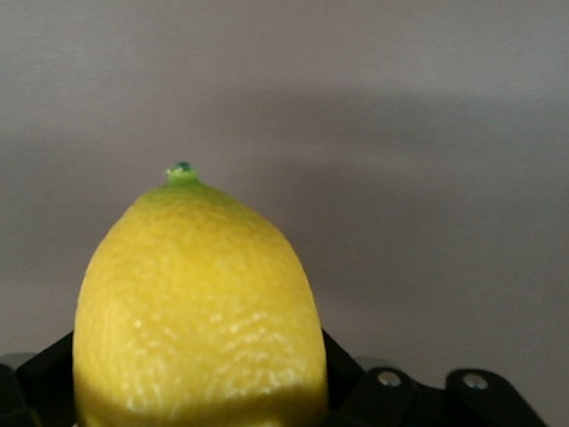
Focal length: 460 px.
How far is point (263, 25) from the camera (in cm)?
25.1
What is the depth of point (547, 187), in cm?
27.3
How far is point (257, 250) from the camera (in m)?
0.11
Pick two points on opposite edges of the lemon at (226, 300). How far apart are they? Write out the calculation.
Physical size ~ 5.9 cm
Opposite edges: (78, 300), (314, 300)
Apparent size = 314 - 78 = 236 px
